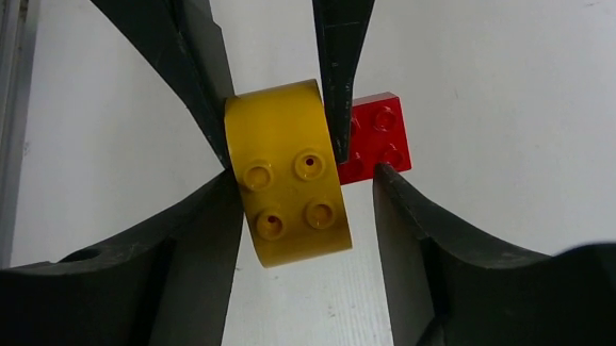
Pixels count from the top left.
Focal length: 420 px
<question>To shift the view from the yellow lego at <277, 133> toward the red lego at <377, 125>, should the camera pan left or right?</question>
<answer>right</answer>
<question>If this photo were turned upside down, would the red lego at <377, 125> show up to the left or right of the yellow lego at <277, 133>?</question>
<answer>left</answer>
